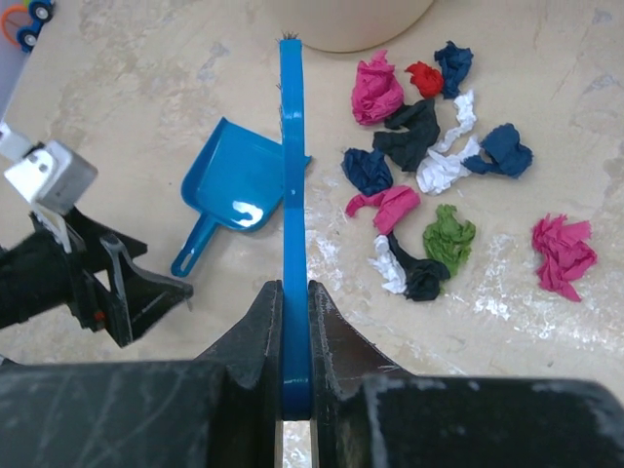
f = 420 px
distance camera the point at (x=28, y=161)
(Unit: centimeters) 29.3 centimetres
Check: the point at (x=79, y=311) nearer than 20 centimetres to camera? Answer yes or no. no
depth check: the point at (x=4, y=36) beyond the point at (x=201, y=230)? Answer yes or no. yes
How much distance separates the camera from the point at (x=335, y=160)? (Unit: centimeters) 45.3 centimetres
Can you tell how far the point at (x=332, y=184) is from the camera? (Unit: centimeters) 44.7 centimetres
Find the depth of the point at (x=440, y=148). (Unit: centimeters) 41.2 centimetres
